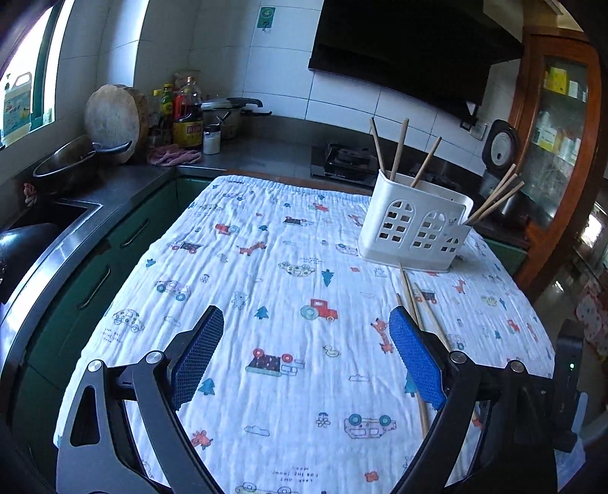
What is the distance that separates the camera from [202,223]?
391mm

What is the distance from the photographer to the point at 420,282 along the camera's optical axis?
1.161ft

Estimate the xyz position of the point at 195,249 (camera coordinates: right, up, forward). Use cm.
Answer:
(-16.8, -0.5, 32.8)

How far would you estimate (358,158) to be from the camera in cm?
84.1

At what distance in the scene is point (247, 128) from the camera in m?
1.028

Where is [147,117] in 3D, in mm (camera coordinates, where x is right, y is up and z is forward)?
(-503, 405, 532)

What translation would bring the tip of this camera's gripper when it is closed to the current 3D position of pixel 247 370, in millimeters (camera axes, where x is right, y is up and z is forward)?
(-58, -88, 73)

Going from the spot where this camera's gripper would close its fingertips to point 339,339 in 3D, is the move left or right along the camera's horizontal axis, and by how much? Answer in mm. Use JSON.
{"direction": "right", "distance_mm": 37}

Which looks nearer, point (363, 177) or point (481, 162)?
point (363, 177)

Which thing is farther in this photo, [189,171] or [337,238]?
[189,171]

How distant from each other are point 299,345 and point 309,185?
46.6cm

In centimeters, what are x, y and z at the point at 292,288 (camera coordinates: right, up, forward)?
(-1.9, -5.6, 30.6)

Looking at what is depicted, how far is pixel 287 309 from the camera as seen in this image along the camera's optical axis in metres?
0.275

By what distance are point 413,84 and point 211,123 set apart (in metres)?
0.920

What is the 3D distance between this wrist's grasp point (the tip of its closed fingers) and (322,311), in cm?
16.0

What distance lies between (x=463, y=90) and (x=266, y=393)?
4.460 feet

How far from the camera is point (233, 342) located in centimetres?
22.5

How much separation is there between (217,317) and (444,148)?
1368 millimetres

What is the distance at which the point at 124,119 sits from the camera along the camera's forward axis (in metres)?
0.481

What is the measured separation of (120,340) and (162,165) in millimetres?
617

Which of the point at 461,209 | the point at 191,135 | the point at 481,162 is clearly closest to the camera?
the point at 461,209

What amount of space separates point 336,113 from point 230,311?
1.066 metres

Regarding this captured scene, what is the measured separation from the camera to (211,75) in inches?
34.39

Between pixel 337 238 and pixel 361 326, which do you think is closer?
pixel 361 326

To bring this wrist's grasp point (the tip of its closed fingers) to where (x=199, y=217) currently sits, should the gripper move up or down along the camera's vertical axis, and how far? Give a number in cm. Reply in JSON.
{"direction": "up", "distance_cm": 8.8}

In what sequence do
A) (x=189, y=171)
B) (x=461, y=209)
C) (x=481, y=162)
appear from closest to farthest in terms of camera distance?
(x=461, y=209) → (x=189, y=171) → (x=481, y=162)

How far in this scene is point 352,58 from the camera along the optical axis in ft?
2.592
